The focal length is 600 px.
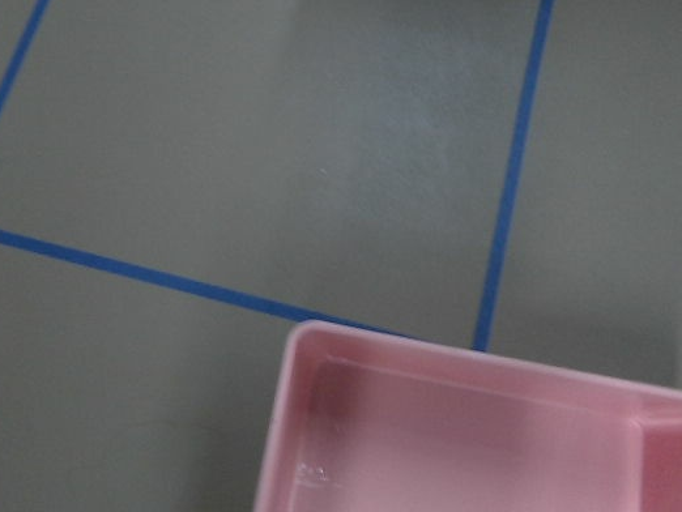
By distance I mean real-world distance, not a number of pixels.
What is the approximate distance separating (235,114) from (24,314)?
21.4cm

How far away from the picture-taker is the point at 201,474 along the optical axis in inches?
15.81

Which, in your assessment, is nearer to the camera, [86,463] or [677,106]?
[86,463]

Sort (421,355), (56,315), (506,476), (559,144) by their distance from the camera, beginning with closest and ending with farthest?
(421,355)
(506,476)
(56,315)
(559,144)

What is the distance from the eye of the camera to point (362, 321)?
0.43 m

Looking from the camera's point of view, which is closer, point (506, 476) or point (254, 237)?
point (506, 476)

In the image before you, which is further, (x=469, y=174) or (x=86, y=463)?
(x=469, y=174)

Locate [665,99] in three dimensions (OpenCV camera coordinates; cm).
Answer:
(24.7, -11.9, 46.7)

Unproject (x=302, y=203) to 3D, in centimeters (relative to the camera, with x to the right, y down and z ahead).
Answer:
(-2.9, -3.9, 44.7)

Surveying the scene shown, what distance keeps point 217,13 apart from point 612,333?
386 millimetres

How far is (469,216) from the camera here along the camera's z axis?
0.45 meters

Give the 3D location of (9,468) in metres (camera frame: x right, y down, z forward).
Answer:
(-0.224, 0.144, 0.402)

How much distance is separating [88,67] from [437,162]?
286 mm

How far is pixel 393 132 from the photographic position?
46.0cm

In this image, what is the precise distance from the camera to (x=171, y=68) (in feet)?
1.55

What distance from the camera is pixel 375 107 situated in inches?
18.32

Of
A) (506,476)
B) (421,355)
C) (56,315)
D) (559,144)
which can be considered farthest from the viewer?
(559,144)

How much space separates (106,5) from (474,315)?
38.3 centimetres

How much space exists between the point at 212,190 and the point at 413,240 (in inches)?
6.07

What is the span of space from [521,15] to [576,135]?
10.9cm

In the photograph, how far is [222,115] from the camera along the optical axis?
0.46 metres

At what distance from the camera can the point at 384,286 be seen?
43.2cm

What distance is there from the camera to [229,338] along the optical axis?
423 mm
